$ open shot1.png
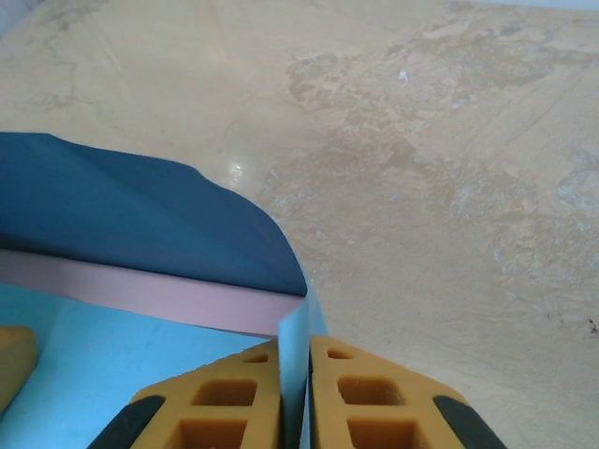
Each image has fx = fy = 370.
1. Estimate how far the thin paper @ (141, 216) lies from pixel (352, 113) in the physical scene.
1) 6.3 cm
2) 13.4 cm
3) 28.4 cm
3
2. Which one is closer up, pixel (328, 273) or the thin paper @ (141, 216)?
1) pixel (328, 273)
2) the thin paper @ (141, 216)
2
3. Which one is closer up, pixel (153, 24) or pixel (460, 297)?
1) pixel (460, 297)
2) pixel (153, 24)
1
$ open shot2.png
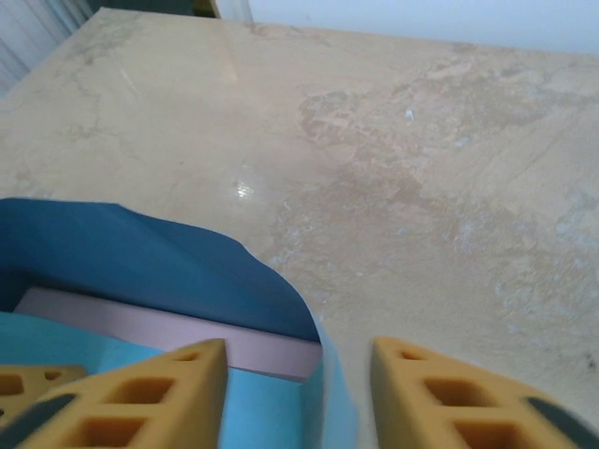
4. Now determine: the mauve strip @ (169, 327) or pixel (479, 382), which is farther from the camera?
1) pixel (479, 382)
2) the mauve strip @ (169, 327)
2
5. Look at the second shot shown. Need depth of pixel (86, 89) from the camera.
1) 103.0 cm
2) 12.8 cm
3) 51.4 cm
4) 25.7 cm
3
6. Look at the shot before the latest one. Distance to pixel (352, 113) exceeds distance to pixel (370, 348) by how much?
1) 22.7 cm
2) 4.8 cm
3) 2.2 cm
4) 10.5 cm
4
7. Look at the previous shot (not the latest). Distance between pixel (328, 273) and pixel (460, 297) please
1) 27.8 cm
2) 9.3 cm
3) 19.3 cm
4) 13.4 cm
2
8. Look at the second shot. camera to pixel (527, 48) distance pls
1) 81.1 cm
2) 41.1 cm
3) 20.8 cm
2
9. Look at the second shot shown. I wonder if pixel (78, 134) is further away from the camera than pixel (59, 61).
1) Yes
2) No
2
